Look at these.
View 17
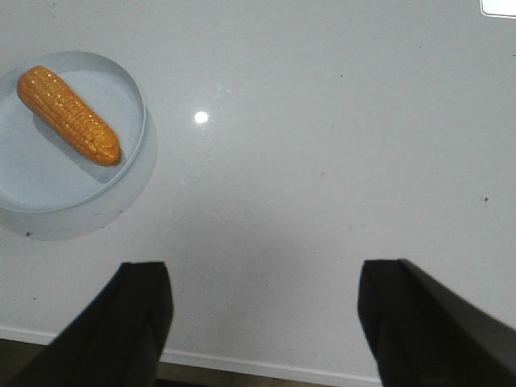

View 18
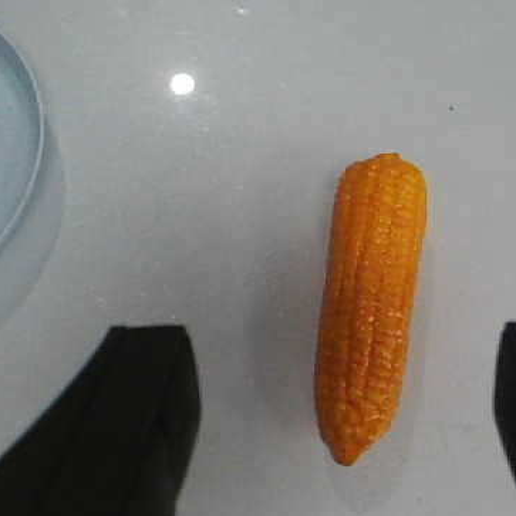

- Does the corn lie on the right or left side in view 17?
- Left
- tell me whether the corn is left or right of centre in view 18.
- Right
